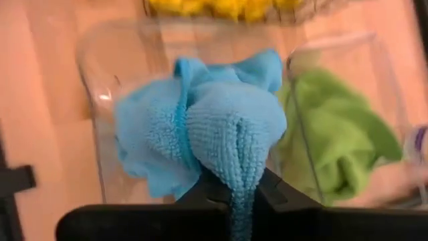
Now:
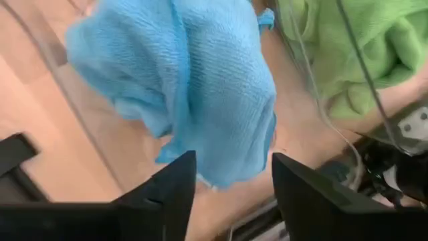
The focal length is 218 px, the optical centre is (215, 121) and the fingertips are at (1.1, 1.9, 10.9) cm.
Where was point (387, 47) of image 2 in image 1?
[338, 171]
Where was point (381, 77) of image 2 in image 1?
[334, 192]
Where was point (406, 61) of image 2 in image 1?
[351, 185]
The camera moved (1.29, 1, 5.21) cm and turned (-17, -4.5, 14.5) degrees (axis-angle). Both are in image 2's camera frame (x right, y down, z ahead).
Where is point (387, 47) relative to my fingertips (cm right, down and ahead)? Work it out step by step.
In image 1: (338, 171)
Lens distortion: small
Corrected for the turn = (338, 171) rotated by (17, 4.5, -14.5) degrees = (362, 71)
Disparity in x = 362 - 387 = -25 px
Pixels from centre = 362 - 215 = 147 px
Depth = (focal length * move right - pixels from centre * move ahead) / disparity = (218 * 1.29 - 147 * 5.21) / (-25) = (281.22 - 765.87) / (-25) = -484.65 / (-25) = 19.4 cm
Right of the camera: about 15.5 cm
Down from the camera: about -6.6 cm
Offset = (right, down, depth) - fingertips = (15.5, -6.6, 19.4) - (1.1, 1.9, 10.9) = (14.4, -8.5, 8.5) cm
Would the fingertips close on that exact spot? no
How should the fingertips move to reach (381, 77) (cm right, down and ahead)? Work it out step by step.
In image 1: (334, 192)
Lens distortion: small
Corrected for the turn = (334, 192) rotated by (17, 4.5, -14.5) degrees = (359, 93)
Disparity in x = 359 - 381 = -22 px
Pixels from centre = 359 - 215 = 144 px
Depth = (focal length * move right - pixels from centre * move ahead) / disparity = (218 * 1.29 - 144 * 5.21) / (-22) = (281.22 - 750.24) / (-22) = -469.02 / (-22) = 21.3 cm
Right of the camera: about 16.5 cm
Down from the camera: about -4.3 cm
Offset = (right, down, depth) - fingertips = (16.5, -4.3, 21.3) - (1.1, 1.9, 10.9) = (15.4, -6.2, 10.4) cm
Would the fingertips close on that exact spot? no
